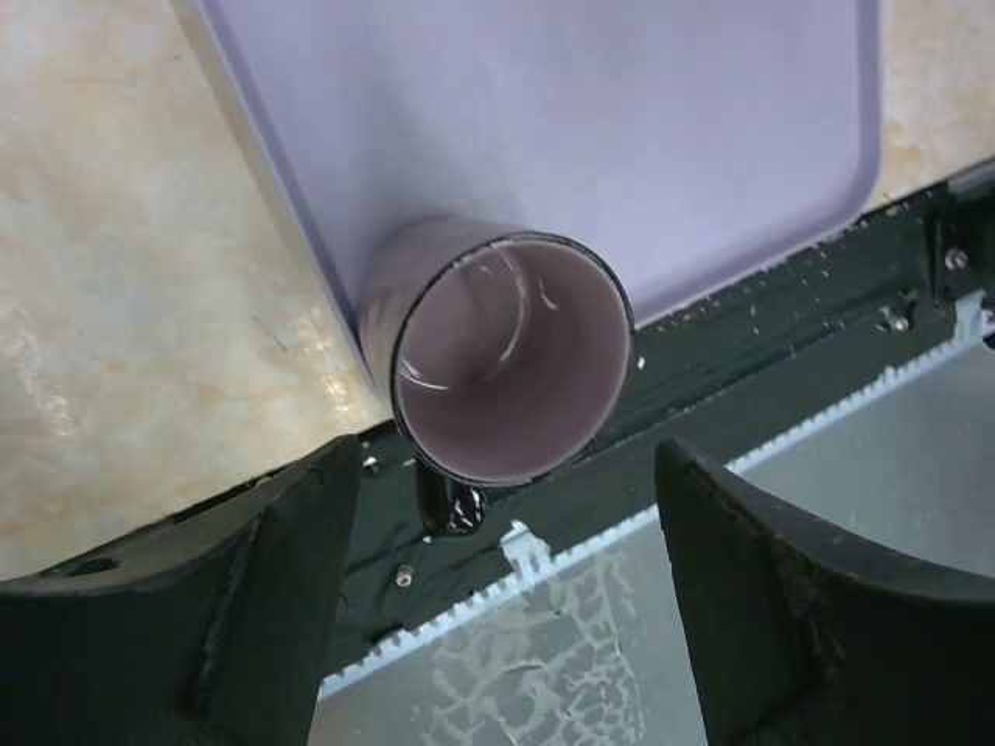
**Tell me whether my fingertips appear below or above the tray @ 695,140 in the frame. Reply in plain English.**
The fingertips appear below the tray @ 695,140 in the frame.

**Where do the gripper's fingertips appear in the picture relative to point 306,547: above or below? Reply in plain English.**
In the picture, the gripper's fingertips are above point 306,547.

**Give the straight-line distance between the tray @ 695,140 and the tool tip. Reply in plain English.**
Distance from the claw tips to the tray @ 695,140 is estimated at 221 millimeters.

